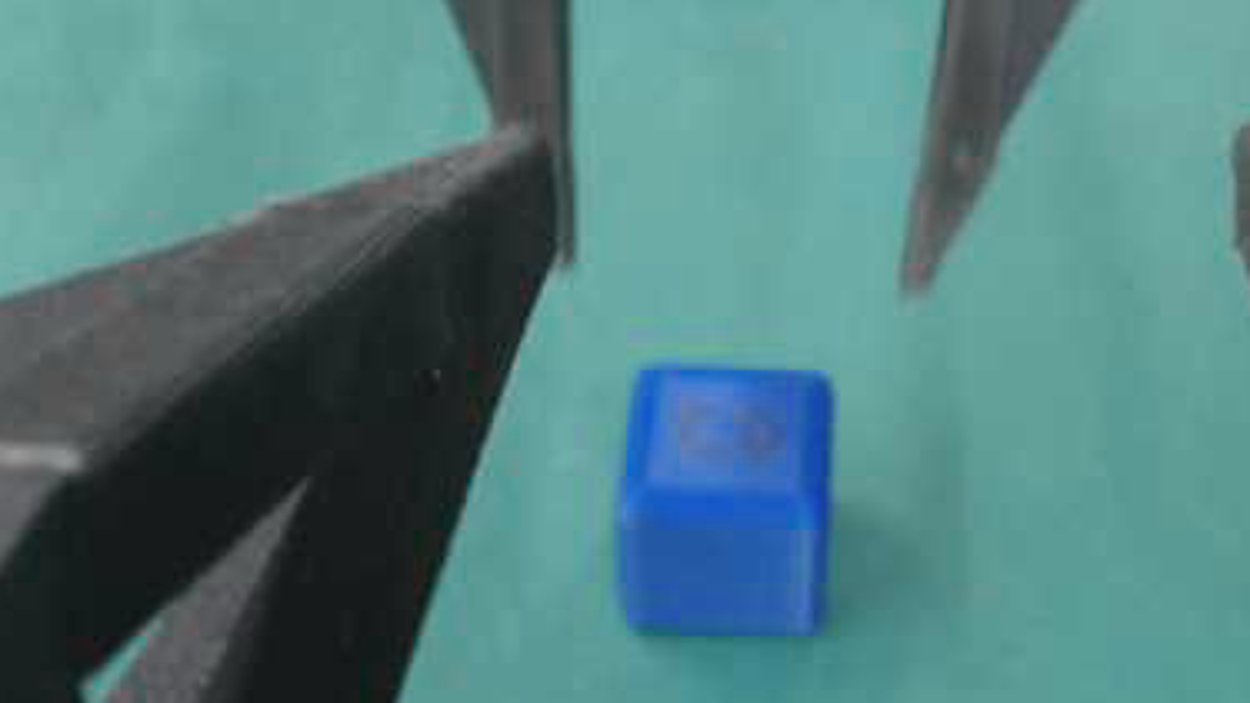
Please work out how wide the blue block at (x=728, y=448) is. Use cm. Around 3.8 cm.
